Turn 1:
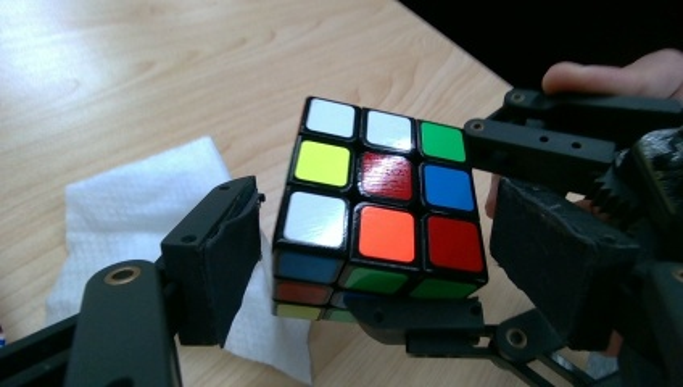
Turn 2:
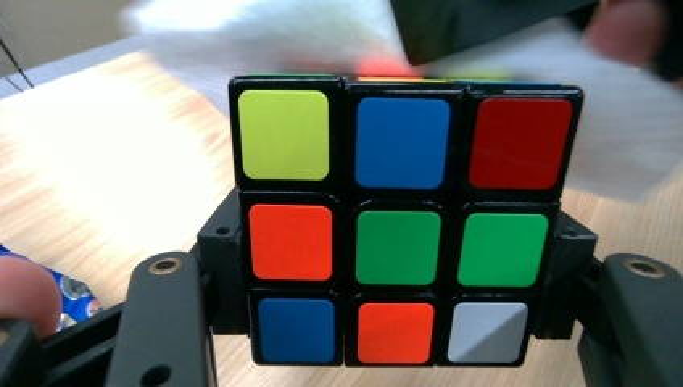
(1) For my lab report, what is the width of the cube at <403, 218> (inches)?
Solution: 2.4 inches
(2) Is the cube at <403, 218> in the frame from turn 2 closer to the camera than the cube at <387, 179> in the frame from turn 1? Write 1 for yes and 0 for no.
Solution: 1
